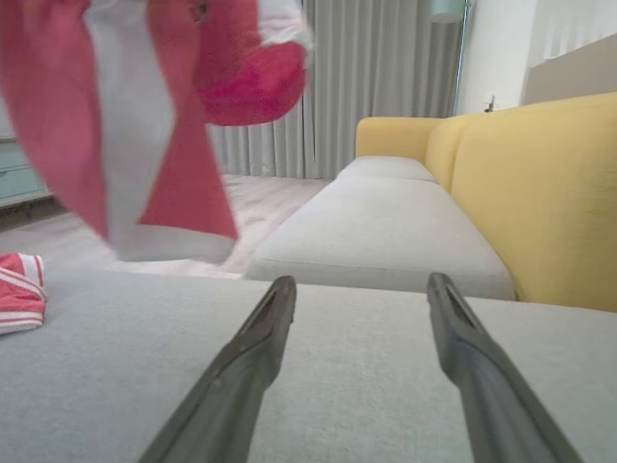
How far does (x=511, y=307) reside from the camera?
403 millimetres

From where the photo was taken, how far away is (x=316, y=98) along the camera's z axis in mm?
3633

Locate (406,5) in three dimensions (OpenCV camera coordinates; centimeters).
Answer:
(93.8, -216.3, 322.5)

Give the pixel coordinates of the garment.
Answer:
[126, 123]

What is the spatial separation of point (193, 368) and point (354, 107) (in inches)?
141.88

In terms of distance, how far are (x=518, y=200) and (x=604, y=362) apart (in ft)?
1.683

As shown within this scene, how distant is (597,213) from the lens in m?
0.469

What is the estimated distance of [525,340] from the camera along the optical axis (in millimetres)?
324

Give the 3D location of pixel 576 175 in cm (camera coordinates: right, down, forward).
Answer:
(44.7, -9.7, 50.4)

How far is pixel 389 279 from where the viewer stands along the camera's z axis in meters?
0.626

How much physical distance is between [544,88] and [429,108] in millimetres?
2196

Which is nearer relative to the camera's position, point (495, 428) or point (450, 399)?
point (495, 428)

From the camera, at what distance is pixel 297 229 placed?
2.625ft

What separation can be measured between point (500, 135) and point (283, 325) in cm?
104.8

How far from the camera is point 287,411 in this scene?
248mm

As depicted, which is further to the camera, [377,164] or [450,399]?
[377,164]

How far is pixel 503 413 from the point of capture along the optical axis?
2.18 inches
